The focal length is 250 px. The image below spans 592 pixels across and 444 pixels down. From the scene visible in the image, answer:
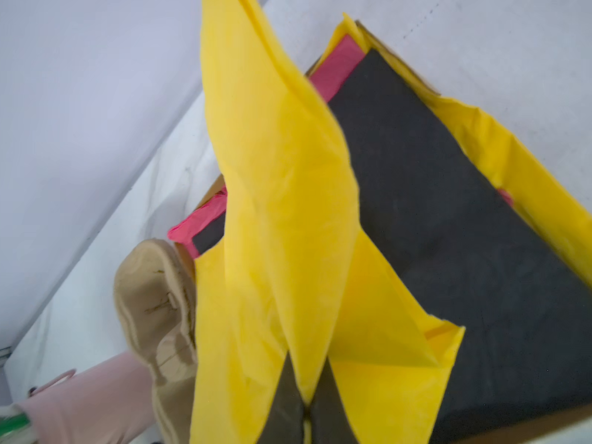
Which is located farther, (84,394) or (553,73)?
(84,394)

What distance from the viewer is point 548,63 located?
0.141 m

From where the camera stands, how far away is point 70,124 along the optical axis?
0.863 feet

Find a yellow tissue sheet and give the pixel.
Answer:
(279,191)

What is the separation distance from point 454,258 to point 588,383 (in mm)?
69

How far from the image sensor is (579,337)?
0.107 m

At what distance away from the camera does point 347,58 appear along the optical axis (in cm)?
14.5

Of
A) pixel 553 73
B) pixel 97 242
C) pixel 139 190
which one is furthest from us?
pixel 97 242

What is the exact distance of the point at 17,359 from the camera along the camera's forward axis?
21.83 inches

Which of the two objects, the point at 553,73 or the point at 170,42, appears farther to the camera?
the point at 170,42

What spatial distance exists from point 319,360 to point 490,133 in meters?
0.129

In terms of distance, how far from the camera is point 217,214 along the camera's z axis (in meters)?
0.205

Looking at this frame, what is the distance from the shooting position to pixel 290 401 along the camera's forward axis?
6.6cm

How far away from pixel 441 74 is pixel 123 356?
419mm

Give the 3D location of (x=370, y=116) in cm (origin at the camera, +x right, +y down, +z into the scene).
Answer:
(4.5, -6.0, 14.8)

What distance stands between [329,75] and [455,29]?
95mm

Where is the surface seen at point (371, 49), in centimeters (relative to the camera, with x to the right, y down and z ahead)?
(4.5, -9.5, 14.2)

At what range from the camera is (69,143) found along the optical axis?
278 mm
